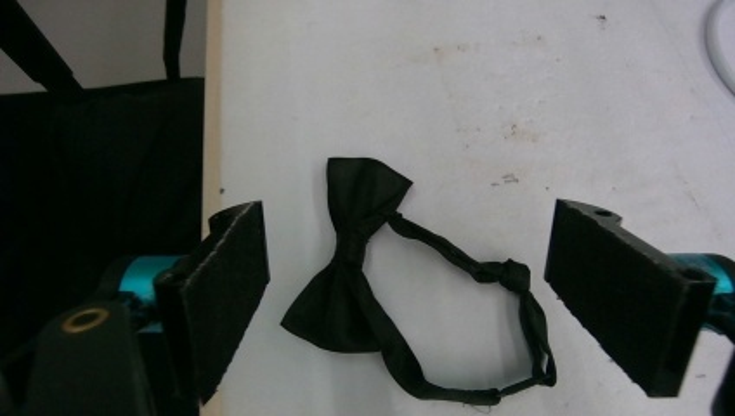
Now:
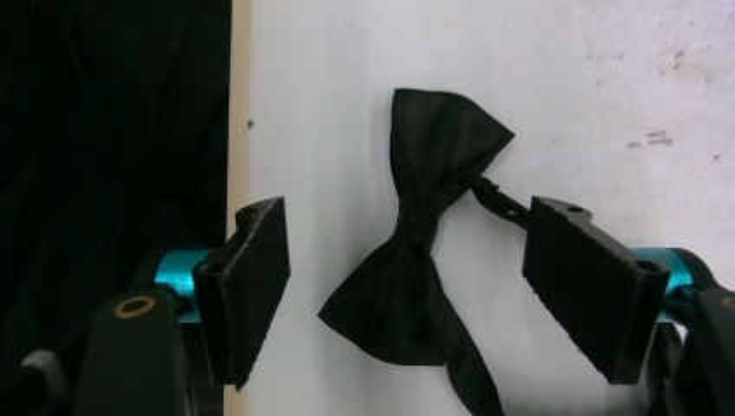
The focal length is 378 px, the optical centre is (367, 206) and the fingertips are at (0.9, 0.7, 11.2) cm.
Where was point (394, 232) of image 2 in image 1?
[334, 255]
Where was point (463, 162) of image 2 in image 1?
[380, 202]
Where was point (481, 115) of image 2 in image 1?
[389, 171]
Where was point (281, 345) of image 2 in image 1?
[251, 358]
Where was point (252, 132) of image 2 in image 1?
[223, 196]
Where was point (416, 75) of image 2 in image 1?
[343, 149]
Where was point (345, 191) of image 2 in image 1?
[296, 232]
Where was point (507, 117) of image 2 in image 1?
[408, 172]
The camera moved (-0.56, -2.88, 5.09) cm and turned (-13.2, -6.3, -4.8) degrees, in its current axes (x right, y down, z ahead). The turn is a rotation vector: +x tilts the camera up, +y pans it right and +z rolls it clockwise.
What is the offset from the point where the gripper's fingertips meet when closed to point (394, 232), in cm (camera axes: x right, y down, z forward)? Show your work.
Same point in image 1: (334, 255)
Lens distortion: small
Corrected for the turn = (334, 255) rotated by (13.2, 6.3, 4.8) degrees = (376, 166)
Disparity in y = 166 − 232 = -66 px
Pixels from centre = 166 − 206 = -40 px
Depth = (focal length × move down − pixels from centre × move ahead) ÷ disparity = (378 × (-2.88) − (-40) × 5.09) ÷ (-66) = (-1088.64 − (-203.6)) ÷ (-66) = -885.04 ÷ (-66) = 13.4 cm
Right of the camera = (x − centre x) × depth ÷ focal length = (394 − 367) × 13.4 ÷ 378 = 1.0 cm
Down from the camera = (y − centre y) × depth ÷ focal length = (232 − 206) × 13.4 ÷ 378 = 0.9 cm
Offset = (right, down, depth) − fingertips = (1.0, 0.9, 13.4) − (0.9, 0.7, 11.2) = (0.1, 0.2, 2.2) cm
Between the fingers? no
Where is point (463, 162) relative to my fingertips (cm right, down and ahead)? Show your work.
Same point in image 1: (380, 202)
Lens distortion: small
Corrected for the turn = (380, 202) rotated by (13.2, 6.3, 4.8) degrees = (427, 116)
Disparity in y = 116 − 162 = -46 px
Pixels from centre = 116 − 206 = -90 px
Depth = (focal length × move down − pixels from centre × move ahead) ÷ disparity = (378 × (-2.88) − (-90) × 5.09) ÷ (-46) = (-1088.64 − (-458.1)) ÷ (-46) = -630.54 ÷ (-46) = 13.7 cm
Right of the camera = (x − centre x) × depth ÷ focal length = (463 − 367) × 13.7 ÷ 378 = 3.5 cm
Down from the camera = (y − centre y) × depth ÷ focal length = (162 − 206) × 13.7 ÷ 378 = -1.6 cm
Offset = (right, down, depth) − fingertips = (3.5, -1.6, 13.7) − (0.9, 0.7, 11.2) = (2.6, -2.3, 2.5) cm
Between the fingers? no
